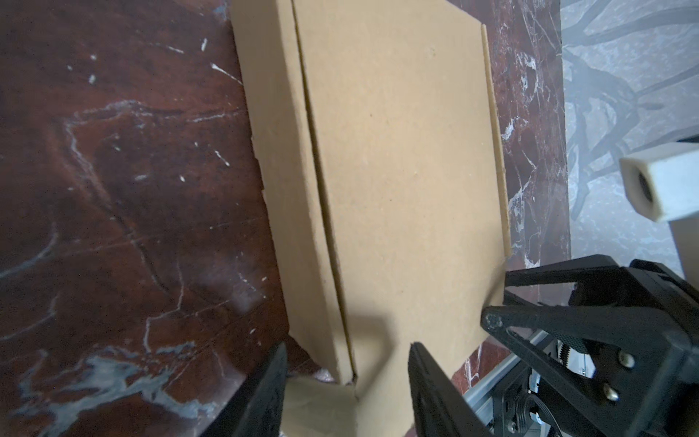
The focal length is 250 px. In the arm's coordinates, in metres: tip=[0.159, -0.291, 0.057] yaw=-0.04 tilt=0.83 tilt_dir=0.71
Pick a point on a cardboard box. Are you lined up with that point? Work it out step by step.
Cardboard box: pixel (367, 81)
Where the gripper would land if lowered straight down: (348, 355)
Offset right in the image ≈ 0.007 m
Offset up in the image ≈ 0.103 m
Image right, in the arm's axes = (cos(yaw), sin(yaw)) = (cos(-0.04), sin(-0.04)) = (0.999, -0.040)
Image up, in the arm's axes = (-sin(yaw), cos(yaw)) = (0.040, 0.999)
Move = offset right · image right + offset up · image up = 0.007 · (0.999, -0.040) + 0.103 · (0.040, 0.999) = (0.011, 0.103) m
New position = tip + move = (0.159, -0.291) + (0.011, 0.103) = (0.170, -0.188) m
Length of the move = √(0.011² + 0.103²) = 0.104 m
Lined up (within 0.02 m)? 0.104 ≥ 0.02, so no
